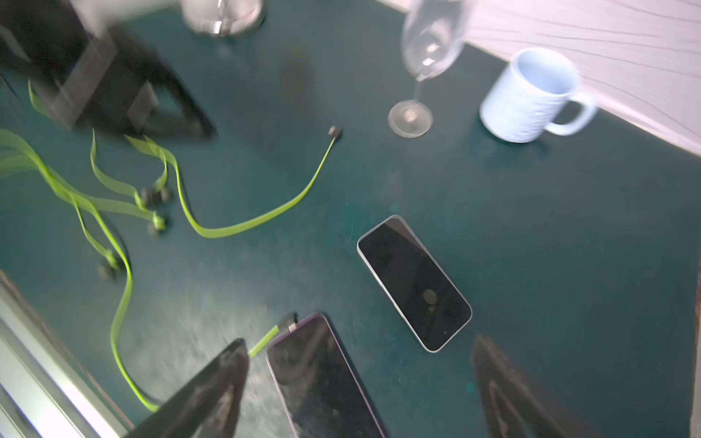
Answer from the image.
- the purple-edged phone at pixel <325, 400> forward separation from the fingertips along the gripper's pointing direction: 9 centimeters
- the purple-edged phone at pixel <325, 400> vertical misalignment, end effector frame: down: 19 centimeters
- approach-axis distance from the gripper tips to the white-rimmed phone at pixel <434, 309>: 16 centimeters
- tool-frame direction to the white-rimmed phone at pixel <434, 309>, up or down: down
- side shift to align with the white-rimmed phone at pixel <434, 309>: right: 9 centimeters
